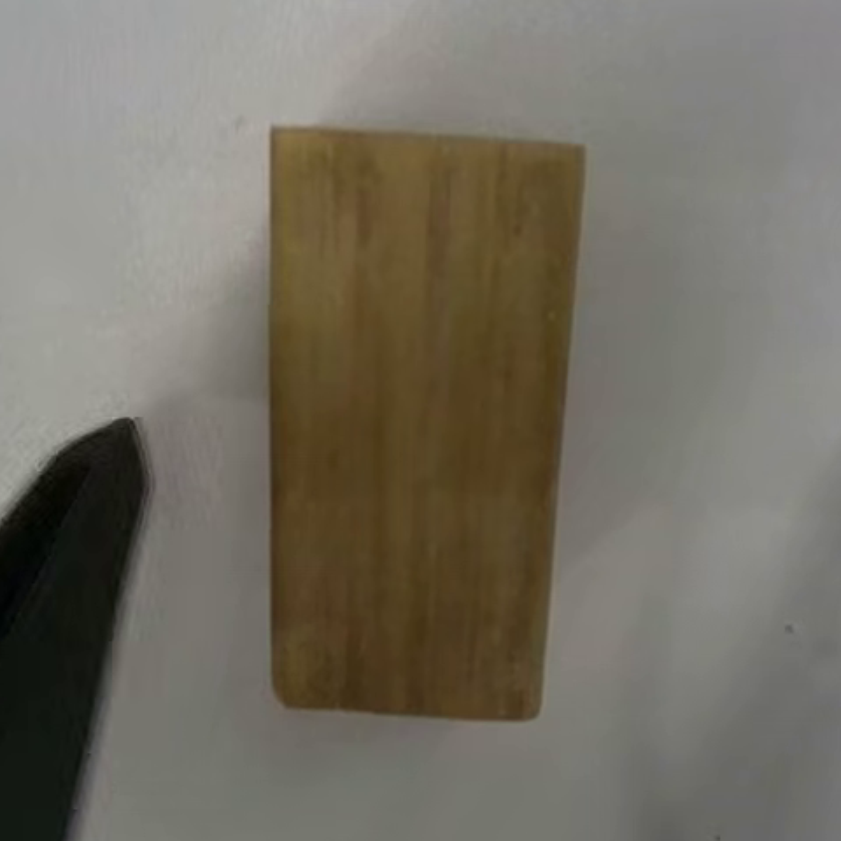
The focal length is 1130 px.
<question>how wide the light-tan arched block is? Use inches.</question>
<answer>1.1 inches.</answer>
<question>Work out how long the light-tan arched block is. Use inches.</question>
<answer>2.4 inches.</answer>
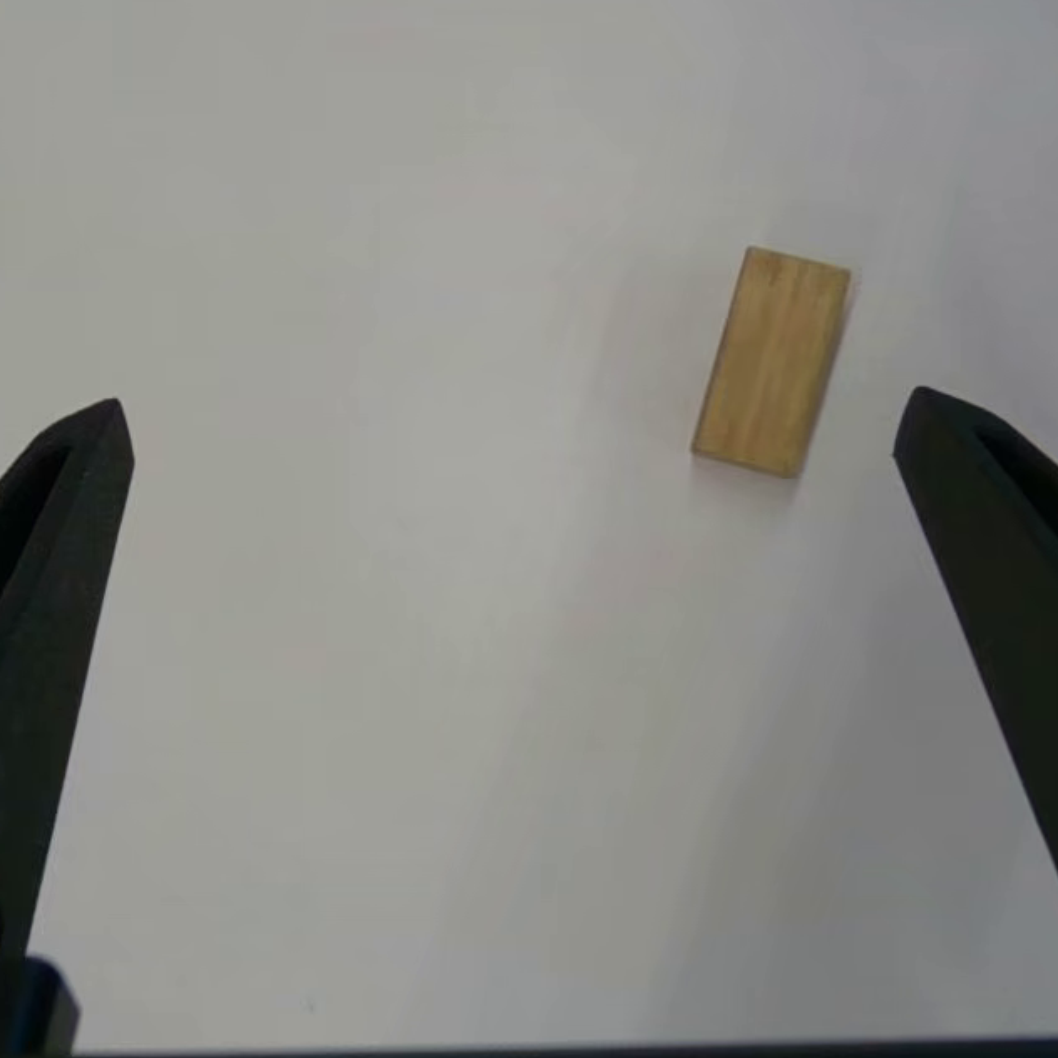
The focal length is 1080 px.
<question>how wide the rectangular block is? Use inches.</question>
<answer>1.2 inches.</answer>
<question>Work out how long the rectangular block is. Use inches.</question>
<answer>2.3 inches.</answer>
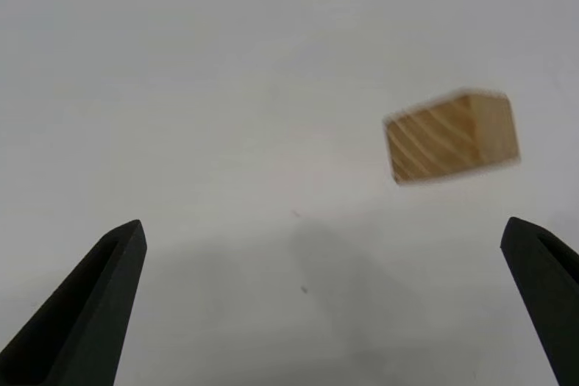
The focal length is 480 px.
<question>how wide the triangular block is? Use inches.</question>
<answer>1.1 inches.</answer>
<question>Work out how long the triangular block is. Use inches.</question>
<answer>1.9 inches.</answer>
